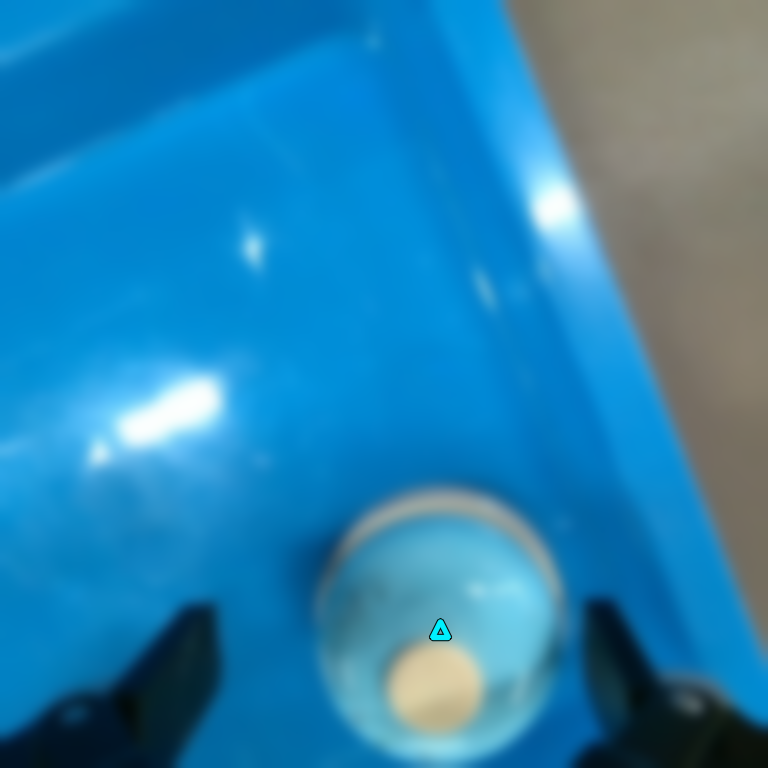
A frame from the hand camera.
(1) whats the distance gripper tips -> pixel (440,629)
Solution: 3.3cm
